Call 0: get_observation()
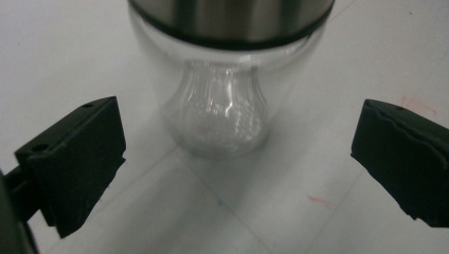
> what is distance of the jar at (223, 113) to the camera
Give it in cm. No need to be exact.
~16 cm
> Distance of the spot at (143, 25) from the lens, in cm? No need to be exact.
~19 cm
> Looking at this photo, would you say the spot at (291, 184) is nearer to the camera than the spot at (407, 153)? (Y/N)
N
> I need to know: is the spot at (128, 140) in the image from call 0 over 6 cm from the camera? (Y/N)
Y
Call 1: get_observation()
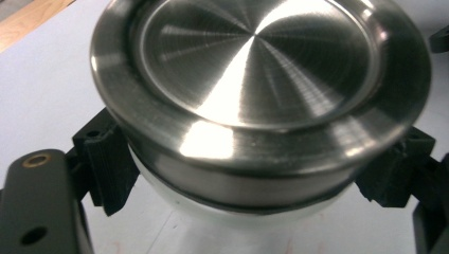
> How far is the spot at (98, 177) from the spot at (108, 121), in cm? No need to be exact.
~2 cm
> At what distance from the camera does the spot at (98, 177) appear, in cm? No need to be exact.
~7 cm
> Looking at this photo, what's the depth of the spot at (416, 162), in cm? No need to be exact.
~7 cm
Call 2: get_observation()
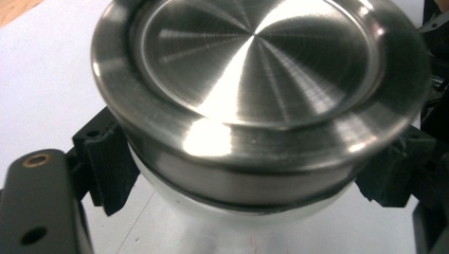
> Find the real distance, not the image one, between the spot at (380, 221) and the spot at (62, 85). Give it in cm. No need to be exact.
~33 cm
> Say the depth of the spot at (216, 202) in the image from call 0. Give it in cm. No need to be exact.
~13 cm
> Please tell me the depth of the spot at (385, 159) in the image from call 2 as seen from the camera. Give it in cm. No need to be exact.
~7 cm
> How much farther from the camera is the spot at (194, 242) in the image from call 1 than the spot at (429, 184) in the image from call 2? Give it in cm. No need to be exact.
11 cm
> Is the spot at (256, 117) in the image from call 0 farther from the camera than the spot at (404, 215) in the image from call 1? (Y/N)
N
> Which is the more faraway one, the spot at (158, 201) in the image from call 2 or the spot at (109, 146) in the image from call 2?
the spot at (158, 201) in the image from call 2
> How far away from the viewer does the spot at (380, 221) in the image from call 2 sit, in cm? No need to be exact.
~18 cm
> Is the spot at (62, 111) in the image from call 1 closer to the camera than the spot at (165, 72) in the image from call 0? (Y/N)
N
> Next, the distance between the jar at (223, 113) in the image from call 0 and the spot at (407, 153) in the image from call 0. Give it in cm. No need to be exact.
~11 cm
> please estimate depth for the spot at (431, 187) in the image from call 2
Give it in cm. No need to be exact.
~7 cm
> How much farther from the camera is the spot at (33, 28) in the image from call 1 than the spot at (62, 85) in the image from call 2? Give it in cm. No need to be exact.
11 cm
